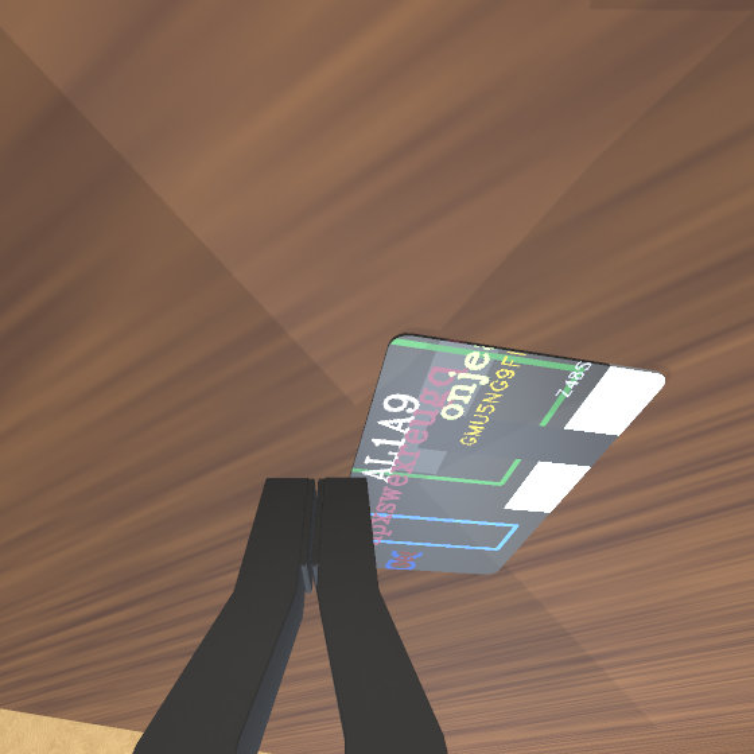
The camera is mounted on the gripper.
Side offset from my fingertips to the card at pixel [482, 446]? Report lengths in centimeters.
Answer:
Right: 3.7 centimeters
